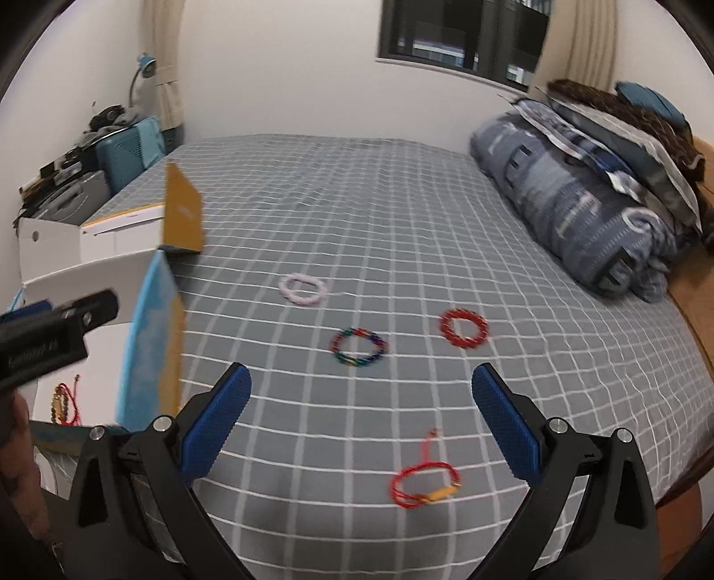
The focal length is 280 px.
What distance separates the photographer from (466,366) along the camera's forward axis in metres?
0.33

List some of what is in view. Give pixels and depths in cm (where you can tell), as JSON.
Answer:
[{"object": "folded quilt", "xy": [580, 200], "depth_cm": 46.3}, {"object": "multicoloured bead ring", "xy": [359, 347]}, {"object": "red cord bracelet", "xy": [424, 483]}, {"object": "red bead ring", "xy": [463, 328]}, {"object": "pale pink bead ring", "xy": [303, 289]}, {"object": "grey checked bedspread", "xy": [401, 214], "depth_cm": 67.7}]

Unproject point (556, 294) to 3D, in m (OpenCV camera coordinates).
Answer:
(0.387, 0.010, 0.457)

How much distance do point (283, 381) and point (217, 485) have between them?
14.3 cm

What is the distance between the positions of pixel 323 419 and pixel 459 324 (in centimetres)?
23.7

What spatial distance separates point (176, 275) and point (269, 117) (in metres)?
0.97

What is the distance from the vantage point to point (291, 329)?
1.147 ft

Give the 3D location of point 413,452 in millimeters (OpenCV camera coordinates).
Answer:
(51, 167, 243)

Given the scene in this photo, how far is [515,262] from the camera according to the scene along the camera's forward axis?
550mm

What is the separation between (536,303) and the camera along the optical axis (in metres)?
0.43

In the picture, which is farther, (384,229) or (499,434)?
(384,229)

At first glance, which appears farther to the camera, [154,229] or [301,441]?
[154,229]

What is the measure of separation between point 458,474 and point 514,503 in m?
0.08

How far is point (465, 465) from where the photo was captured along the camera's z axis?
230 millimetres

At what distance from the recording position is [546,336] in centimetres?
36.5

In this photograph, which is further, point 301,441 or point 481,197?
point 481,197

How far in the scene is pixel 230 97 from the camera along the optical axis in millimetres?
927

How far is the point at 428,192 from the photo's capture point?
0.82 meters
